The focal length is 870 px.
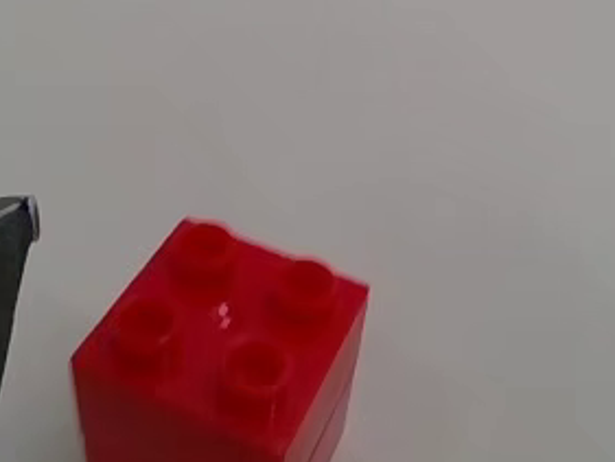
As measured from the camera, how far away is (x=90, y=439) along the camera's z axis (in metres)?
0.119

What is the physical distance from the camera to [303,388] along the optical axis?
0.110 meters

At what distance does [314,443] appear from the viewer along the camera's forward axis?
11.8cm

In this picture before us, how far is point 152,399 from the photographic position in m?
0.107

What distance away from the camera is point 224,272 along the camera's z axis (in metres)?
0.120

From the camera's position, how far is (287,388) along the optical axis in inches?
4.20

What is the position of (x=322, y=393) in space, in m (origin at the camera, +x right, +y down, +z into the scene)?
(0.002, 0.021, 0.114)

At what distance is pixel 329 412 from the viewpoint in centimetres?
12.2

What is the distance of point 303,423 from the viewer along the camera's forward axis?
0.107 meters

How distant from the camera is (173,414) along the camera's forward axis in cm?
10.7
